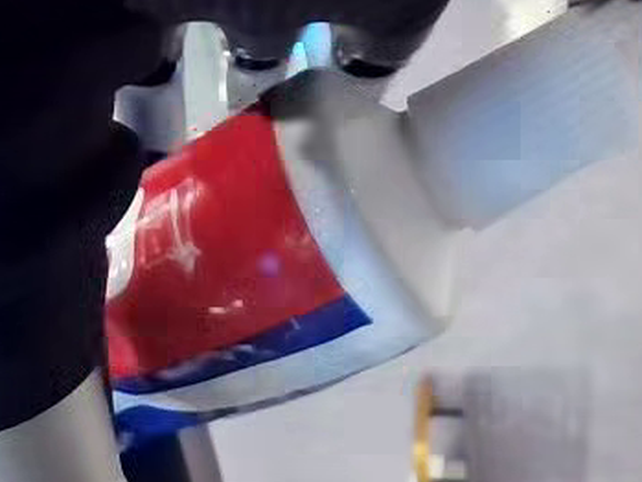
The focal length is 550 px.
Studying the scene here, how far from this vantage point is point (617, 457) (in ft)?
2.225

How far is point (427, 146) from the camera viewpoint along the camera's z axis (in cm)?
11.1

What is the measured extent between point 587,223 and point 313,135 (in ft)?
1.710

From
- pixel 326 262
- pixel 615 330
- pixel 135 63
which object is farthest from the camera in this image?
pixel 615 330

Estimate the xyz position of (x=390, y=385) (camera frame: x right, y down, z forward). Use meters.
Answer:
(0.088, 0.185, 0.703)

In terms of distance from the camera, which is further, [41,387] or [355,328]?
[355,328]

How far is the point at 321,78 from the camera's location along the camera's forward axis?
0.102 meters

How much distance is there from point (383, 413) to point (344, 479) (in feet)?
0.461

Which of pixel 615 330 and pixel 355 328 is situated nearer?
pixel 355 328

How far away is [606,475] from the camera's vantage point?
2.283 feet

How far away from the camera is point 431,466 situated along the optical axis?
59.1cm

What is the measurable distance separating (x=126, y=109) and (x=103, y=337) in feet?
0.209

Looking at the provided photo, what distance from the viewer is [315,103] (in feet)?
0.312

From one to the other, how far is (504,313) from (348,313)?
0.553 m

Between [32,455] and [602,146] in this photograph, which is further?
[602,146]

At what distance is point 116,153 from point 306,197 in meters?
0.040

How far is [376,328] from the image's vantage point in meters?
0.111

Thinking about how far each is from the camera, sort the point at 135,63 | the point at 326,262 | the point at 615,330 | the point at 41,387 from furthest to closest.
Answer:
1. the point at 615,330
2. the point at 326,262
3. the point at 41,387
4. the point at 135,63

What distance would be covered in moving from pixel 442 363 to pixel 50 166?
658 millimetres

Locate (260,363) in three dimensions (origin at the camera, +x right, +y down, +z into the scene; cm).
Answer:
(-1.4, 2.8, 12.4)

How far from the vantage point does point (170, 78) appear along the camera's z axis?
0.131m

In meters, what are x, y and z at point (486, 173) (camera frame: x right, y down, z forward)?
(0.033, -0.013, 0.115)

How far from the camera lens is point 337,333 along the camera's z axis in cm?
11.2
